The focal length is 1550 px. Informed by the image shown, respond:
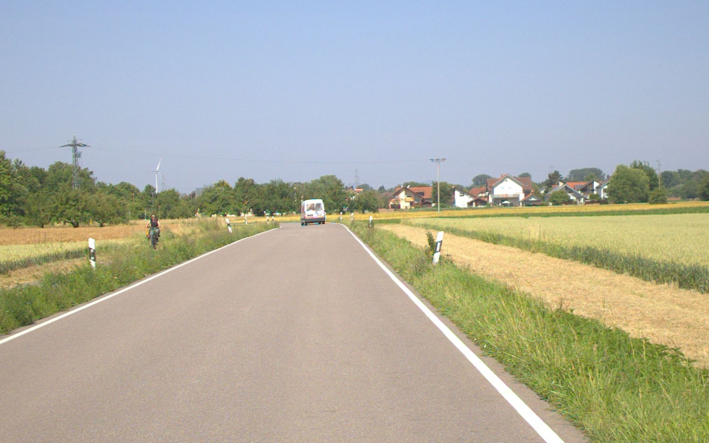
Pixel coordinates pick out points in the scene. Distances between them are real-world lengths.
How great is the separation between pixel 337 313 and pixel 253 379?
28.1 ft

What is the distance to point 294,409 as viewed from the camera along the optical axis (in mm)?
11703

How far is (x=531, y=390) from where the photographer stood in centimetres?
1297

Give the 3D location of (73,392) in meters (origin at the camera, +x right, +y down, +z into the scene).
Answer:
(-2.43, 1.47, 13.37)

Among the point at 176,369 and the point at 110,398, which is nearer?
the point at 110,398

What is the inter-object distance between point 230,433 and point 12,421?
2.05 meters

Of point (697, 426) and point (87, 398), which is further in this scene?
point (87, 398)

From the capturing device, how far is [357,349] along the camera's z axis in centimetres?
1655

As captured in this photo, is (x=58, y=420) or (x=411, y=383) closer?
(x=58, y=420)

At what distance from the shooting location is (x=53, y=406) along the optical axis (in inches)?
490

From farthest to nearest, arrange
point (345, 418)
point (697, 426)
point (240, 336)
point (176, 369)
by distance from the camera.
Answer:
point (240, 336), point (176, 369), point (345, 418), point (697, 426)

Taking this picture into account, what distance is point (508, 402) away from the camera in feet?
40.3

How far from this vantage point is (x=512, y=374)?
14305mm

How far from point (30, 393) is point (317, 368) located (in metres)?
2.82

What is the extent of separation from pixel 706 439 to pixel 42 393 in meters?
6.70

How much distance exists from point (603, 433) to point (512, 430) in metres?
0.74

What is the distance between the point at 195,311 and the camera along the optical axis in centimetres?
2318

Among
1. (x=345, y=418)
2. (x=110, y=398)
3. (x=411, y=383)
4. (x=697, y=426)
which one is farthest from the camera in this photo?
(x=411, y=383)

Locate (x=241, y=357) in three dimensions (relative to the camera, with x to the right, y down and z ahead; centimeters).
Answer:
(-114, 137, 1563)

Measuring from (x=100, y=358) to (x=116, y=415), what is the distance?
489 centimetres

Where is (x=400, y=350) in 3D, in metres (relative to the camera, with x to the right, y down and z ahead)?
(0.49, 1.37, 16.56)

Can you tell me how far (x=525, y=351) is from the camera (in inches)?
567

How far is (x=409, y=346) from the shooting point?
55.6ft
